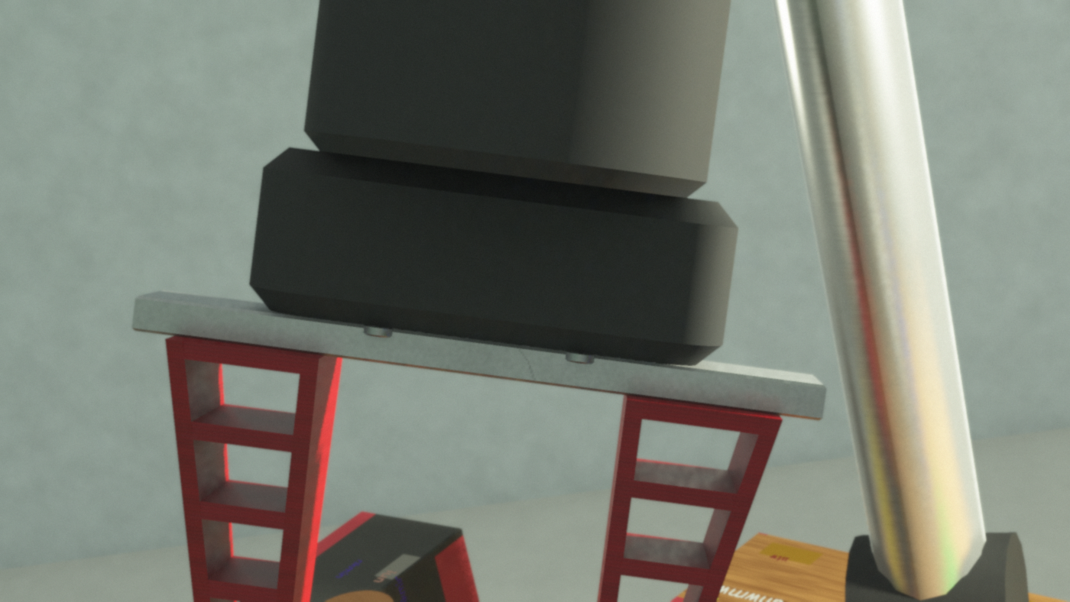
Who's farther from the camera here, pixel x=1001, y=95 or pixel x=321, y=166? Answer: pixel x=1001, y=95
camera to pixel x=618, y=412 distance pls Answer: about 10.4 ft
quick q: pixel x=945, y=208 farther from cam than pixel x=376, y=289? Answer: yes
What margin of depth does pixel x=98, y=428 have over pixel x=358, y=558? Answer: about 7.7 ft
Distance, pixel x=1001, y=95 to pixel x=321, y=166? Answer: about 8.9 ft
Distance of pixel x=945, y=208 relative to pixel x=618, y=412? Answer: about 2.0 ft
